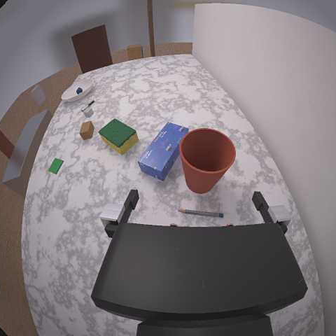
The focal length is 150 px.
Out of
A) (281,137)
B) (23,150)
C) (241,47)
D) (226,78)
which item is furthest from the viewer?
(23,150)

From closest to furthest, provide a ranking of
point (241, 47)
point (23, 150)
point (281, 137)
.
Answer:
point (281, 137) → point (241, 47) → point (23, 150)

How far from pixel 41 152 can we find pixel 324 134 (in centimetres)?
78.5

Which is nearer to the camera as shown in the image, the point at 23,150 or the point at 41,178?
the point at 41,178

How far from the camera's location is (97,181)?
33.8 centimetres

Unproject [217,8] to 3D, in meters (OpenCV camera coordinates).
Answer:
(0.170, -0.645, 0.345)

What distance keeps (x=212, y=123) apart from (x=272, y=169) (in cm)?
21.4

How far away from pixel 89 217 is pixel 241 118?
0.496 metres

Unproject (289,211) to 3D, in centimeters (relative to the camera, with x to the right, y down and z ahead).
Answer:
(27.6, 10.1, 26.0)

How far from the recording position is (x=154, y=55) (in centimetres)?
168.6

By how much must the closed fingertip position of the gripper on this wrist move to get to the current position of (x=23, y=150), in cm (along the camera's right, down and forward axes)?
(-141.7, -18.3, 85.2)

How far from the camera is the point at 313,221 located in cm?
21.3

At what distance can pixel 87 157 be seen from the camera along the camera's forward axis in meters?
0.378

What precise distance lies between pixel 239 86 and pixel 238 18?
25.3cm

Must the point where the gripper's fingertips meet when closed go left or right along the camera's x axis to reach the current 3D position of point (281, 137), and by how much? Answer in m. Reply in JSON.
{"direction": "right", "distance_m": 0.255}

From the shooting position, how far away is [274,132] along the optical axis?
32.4cm

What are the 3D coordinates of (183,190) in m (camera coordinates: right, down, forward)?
(0.032, 0.047, 0.312)

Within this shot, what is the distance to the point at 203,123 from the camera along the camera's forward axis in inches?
16.30

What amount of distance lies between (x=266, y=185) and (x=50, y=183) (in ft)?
1.850

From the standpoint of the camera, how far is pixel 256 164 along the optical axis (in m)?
0.331

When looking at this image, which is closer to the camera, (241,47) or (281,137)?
(281,137)

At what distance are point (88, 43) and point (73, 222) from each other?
238.0cm

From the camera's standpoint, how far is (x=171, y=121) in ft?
1.389

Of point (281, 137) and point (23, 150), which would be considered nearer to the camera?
point (281, 137)

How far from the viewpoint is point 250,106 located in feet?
1.316

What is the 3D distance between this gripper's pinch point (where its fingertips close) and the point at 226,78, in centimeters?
55.7
